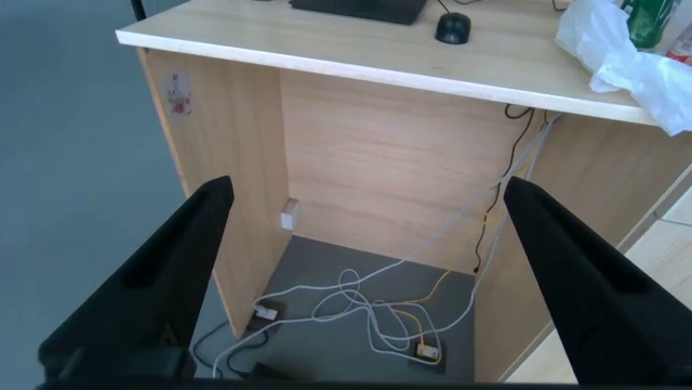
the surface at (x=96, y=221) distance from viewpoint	57.2 inches
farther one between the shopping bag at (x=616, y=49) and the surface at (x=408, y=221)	the surface at (x=408, y=221)
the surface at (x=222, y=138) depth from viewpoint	29.7 inches
